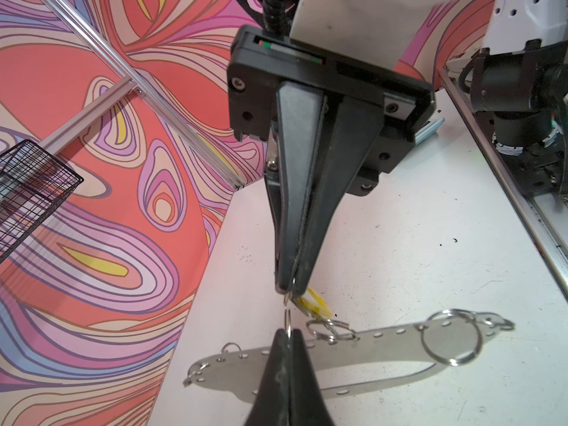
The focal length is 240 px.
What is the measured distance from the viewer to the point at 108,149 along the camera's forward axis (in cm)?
64.5

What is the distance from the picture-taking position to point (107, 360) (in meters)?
0.529

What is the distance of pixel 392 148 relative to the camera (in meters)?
0.132

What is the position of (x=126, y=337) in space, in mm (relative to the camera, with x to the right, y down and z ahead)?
(-367, 271, 568)

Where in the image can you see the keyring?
(332, 337)

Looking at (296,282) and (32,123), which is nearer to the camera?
(296,282)

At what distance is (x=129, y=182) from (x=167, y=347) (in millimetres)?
426

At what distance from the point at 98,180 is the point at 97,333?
1.111 ft

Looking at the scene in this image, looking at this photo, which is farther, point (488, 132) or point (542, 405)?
point (488, 132)

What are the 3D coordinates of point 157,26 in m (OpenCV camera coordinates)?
(-0.330, -0.454, 0.619)

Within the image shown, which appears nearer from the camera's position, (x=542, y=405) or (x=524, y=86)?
(x=542, y=405)

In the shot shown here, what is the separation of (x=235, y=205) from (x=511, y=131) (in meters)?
0.724

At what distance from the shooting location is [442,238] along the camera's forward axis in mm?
359

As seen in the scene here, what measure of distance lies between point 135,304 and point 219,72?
0.621 m

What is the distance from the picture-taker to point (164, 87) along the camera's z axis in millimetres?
742

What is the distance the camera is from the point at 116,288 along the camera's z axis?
22.82 inches

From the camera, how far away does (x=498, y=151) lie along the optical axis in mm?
364

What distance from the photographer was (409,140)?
0.422ft
